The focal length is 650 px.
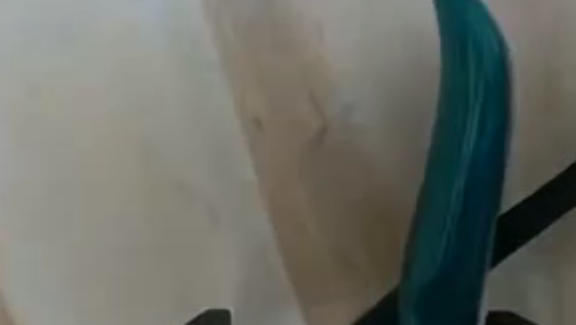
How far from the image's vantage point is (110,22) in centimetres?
10.7

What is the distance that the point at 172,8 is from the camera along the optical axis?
108mm

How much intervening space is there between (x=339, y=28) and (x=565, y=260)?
6.1cm

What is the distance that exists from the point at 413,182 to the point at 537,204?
2.2 centimetres

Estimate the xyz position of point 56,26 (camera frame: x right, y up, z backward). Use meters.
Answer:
(-0.037, 0.021, -0.106)

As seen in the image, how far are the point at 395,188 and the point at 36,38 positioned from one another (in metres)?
0.065

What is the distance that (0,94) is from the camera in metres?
0.106

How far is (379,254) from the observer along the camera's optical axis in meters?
0.116

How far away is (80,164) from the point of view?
108 millimetres

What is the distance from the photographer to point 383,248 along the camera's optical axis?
11.6 cm

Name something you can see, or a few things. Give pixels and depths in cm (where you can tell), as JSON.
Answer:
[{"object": "black cord", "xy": [535, 220]}, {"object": "dark green pruners", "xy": [451, 260], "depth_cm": 9.6}]

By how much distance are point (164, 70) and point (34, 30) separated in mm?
21

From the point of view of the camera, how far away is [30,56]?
106 millimetres

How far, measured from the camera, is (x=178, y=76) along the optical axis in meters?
0.109

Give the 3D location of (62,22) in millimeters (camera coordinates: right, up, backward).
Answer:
(-36, 22, -106)
